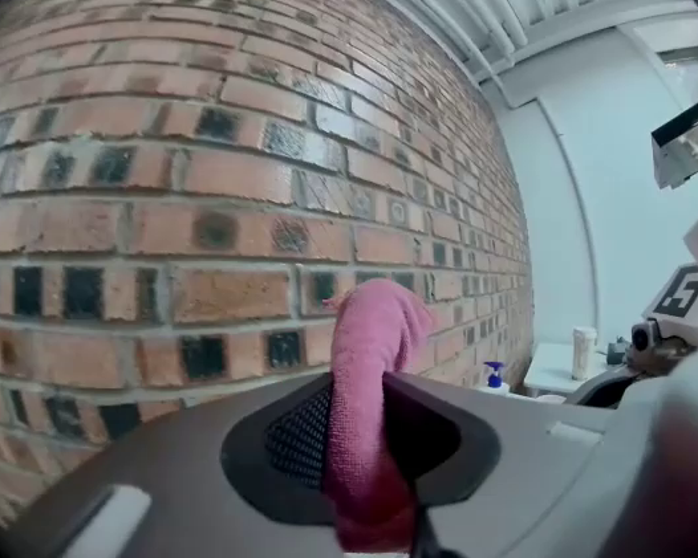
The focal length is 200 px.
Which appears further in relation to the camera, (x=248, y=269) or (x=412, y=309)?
(x=248, y=269)

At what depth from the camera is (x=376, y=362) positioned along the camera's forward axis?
0.096m

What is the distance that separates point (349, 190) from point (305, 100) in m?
0.150

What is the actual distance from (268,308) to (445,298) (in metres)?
0.320

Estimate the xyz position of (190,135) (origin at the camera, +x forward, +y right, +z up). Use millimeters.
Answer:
(148, -163, 148)

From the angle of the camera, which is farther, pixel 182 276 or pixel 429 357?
pixel 429 357

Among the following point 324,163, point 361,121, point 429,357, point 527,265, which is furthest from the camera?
point 527,265

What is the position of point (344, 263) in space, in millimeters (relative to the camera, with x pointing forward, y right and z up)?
(244, -6, 20)

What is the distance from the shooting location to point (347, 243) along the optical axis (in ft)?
0.814

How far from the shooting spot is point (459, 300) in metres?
0.400

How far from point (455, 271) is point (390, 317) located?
353 millimetres

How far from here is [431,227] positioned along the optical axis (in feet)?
1.167

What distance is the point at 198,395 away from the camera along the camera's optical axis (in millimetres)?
147

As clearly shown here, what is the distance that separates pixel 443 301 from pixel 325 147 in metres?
0.331

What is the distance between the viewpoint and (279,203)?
202 mm

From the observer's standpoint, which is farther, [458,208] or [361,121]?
[458,208]

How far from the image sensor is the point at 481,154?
61.0 centimetres

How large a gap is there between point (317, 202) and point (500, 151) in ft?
4.144

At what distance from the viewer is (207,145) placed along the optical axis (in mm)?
159

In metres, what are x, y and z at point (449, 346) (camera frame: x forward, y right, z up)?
(0.371, 0.204, -0.138)

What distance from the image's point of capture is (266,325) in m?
0.190

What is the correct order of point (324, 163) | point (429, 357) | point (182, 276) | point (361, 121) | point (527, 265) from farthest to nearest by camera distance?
point (527, 265)
point (429, 357)
point (361, 121)
point (324, 163)
point (182, 276)

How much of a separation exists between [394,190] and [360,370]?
0.293m
